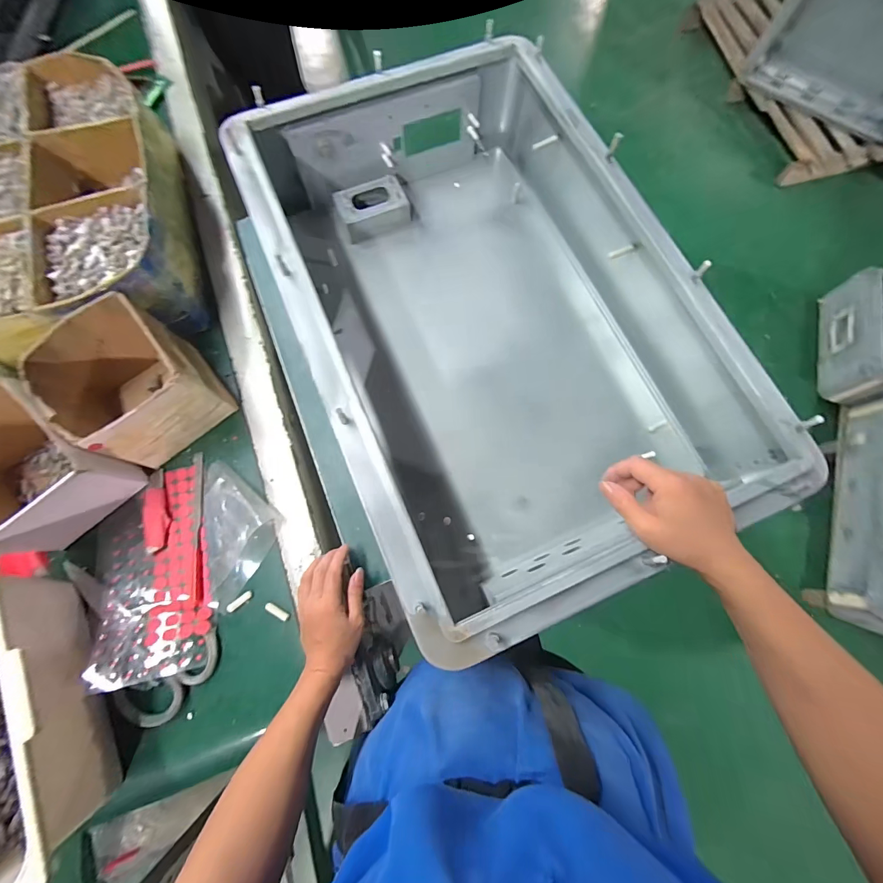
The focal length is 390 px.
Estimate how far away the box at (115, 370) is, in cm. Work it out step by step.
Edges: (68, 314), (177, 454)
Actual span ≈ 21.3 cm
Apparent span = √((177 − 68)² + (454 − 314)²) = 177 px
Distance from the camera = focal length × actual span / apparent span = 390 × 21.3 / 177 = 46.9 cm
